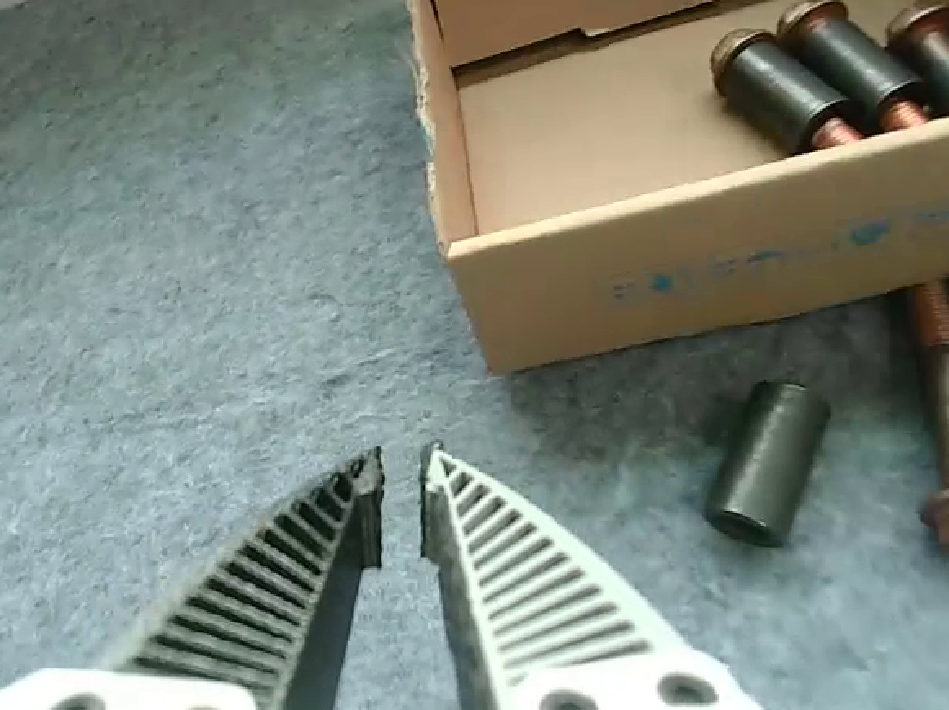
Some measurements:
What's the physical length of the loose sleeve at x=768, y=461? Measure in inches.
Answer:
Measured along its longest side, the loose sleeve at x=768, y=461 is about 1.5in.
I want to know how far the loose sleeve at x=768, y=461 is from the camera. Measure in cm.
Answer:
The z-distance from the camera to the loose sleeve at x=768, y=461 is 16.2cm.
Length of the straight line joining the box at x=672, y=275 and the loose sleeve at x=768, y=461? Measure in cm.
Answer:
Straight-line distance, the box at x=672, y=275 to the loose sleeve at x=768, y=461: 4.6cm.
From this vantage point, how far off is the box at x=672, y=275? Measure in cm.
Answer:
Along the camera's viewing axis, the box at x=672, y=275 is 16.9cm out.
